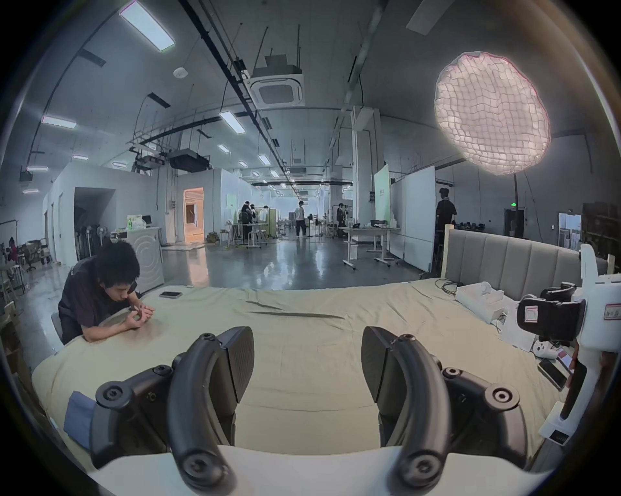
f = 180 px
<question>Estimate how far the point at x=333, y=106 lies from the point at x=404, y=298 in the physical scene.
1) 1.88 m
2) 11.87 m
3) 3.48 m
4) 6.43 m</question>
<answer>4</answer>
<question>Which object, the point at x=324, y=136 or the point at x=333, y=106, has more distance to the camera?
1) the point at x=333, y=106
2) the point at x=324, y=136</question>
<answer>2</answer>
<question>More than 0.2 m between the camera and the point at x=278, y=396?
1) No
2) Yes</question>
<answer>2</answer>
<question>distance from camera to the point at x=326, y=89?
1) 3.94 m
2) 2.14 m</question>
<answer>1</answer>
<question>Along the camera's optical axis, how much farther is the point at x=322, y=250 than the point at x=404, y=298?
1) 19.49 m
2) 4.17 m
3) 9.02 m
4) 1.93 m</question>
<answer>2</answer>
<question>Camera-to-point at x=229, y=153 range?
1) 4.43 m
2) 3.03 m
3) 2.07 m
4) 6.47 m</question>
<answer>4</answer>
